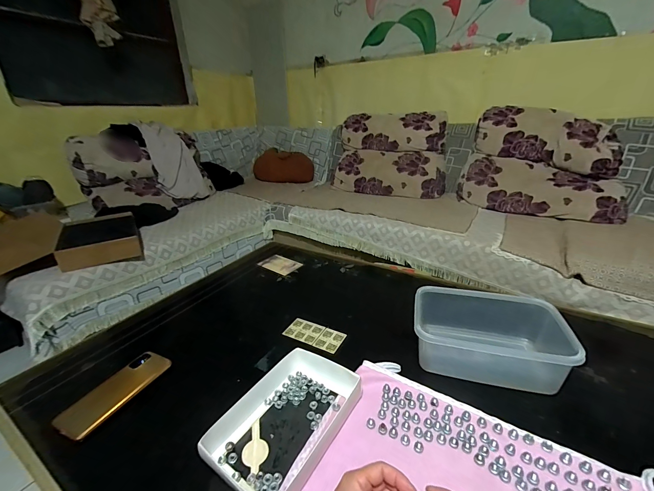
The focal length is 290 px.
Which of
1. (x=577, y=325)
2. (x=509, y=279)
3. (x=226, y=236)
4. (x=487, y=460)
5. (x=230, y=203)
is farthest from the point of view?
(x=230, y=203)

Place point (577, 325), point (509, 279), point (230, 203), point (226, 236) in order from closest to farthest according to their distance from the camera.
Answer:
point (577, 325), point (509, 279), point (226, 236), point (230, 203)

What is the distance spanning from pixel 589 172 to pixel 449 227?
2.364 ft

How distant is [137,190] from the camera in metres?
1.264

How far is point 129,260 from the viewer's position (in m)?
1.015

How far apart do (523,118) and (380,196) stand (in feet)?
2.601

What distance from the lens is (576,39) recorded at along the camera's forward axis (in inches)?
60.57

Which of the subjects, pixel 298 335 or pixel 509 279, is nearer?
pixel 298 335

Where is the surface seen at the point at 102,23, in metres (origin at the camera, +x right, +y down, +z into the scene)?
(-0.896, -0.886, 1.173)

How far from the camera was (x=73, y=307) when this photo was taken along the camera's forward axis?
2.875 ft

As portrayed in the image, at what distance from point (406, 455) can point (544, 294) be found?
3.110ft

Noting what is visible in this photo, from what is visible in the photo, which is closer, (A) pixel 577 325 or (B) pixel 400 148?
(A) pixel 577 325

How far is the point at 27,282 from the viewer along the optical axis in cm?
82.3

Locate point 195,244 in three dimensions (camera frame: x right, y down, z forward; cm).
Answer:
(-56.7, -0.4, 127.0)

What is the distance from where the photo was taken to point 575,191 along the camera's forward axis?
132.5cm

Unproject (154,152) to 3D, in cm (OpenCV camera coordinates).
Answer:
(-74.1, -40.0, 126.0)

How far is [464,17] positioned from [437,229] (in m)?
1.325

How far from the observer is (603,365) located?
517 millimetres

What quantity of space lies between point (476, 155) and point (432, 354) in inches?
56.67

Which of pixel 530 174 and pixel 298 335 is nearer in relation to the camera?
pixel 298 335

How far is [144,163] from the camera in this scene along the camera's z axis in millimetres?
1247

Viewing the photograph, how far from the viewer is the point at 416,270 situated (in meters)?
1.267

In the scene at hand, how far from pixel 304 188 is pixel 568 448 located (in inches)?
67.09
